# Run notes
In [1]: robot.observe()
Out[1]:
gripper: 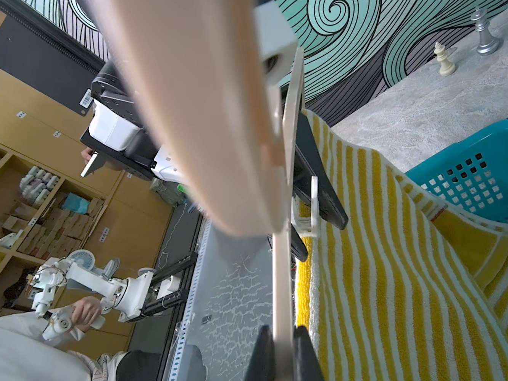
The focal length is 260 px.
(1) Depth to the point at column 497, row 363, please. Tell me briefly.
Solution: It's roughly 7.3 inches from the lens.
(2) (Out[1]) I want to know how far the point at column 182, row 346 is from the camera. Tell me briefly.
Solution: Close to 27.4 inches.
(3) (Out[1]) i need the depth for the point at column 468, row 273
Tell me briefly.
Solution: The depth is 9.7 inches.
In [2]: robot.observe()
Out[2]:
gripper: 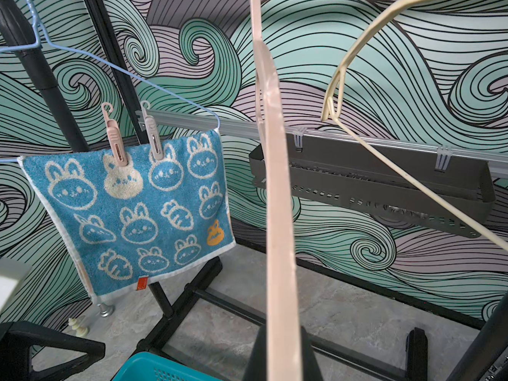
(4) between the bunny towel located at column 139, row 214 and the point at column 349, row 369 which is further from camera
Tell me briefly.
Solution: The more distant is the point at column 349, row 369.
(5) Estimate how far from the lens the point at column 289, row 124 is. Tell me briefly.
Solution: The point at column 289, row 124 sits about 23.5 inches away.
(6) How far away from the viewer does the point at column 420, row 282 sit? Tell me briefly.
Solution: The point at column 420, row 282 sits about 24.5 inches away.
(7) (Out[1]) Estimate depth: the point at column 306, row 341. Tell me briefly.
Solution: It's roughly 3.3 inches from the lens.
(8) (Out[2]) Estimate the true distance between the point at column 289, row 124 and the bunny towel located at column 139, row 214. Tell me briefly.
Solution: Around 14.3 inches.
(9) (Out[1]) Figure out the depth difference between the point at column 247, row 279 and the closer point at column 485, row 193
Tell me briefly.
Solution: Looks like 12.8 inches.
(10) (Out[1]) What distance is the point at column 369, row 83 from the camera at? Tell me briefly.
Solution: 24.0 inches from the camera.
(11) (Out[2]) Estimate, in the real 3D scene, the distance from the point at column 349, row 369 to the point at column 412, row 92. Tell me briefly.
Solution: My estimate is 21.0 inches.
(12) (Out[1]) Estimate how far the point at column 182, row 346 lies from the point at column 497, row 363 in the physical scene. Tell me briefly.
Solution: That's roughly 27.1 inches.
